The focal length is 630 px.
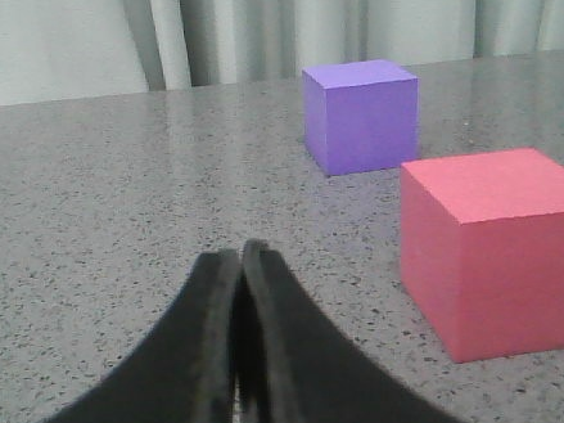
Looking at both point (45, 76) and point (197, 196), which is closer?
point (197, 196)

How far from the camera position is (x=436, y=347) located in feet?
0.85

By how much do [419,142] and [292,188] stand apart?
0.386 ft

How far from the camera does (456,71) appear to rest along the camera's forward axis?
64.2 centimetres

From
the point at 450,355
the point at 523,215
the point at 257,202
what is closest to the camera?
the point at 523,215

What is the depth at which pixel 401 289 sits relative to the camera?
295 millimetres

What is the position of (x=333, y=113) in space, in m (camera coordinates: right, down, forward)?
(0.033, -0.062, 0.396)

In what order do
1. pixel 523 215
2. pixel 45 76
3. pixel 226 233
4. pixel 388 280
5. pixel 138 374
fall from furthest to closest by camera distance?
pixel 45 76, pixel 226 233, pixel 388 280, pixel 523 215, pixel 138 374

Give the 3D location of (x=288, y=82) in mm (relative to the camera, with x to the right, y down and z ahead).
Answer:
(7, -131, 636)

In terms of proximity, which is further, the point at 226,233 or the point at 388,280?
the point at 226,233

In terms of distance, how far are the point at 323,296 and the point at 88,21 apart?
0.43 metres

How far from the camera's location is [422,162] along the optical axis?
0.910 ft

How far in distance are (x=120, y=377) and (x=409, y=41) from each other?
64.9 centimetres

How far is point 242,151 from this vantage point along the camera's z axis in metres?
0.47

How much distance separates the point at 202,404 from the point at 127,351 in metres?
0.21

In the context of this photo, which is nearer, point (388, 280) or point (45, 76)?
point (388, 280)

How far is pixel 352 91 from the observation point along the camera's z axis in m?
0.39

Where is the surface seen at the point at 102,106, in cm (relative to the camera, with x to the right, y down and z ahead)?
(-17.4, -10.2, 59.5)

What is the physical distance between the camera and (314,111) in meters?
0.43

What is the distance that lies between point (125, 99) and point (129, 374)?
571 millimetres

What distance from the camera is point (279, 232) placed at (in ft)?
1.15

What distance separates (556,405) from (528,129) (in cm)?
29.2

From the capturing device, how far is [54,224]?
0.37 metres
